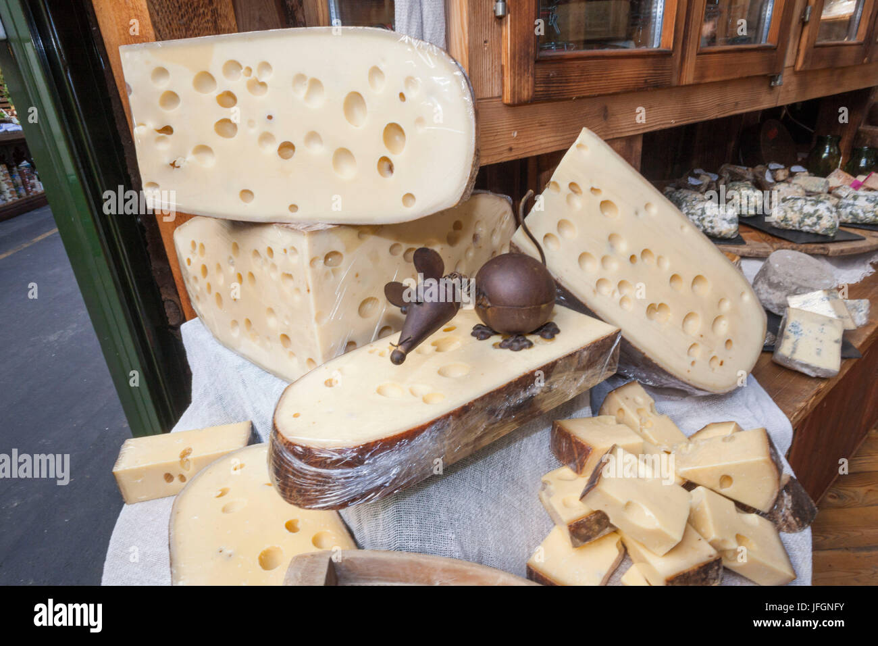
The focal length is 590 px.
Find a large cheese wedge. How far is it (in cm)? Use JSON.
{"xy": [301, 125], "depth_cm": 63.4}
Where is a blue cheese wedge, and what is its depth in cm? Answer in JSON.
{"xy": [810, 342], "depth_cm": 82.2}
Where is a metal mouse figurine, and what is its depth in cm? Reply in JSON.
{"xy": [495, 298], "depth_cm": 59.8}
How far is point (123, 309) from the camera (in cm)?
95.7
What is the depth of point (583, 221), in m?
0.703
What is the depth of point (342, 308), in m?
0.653
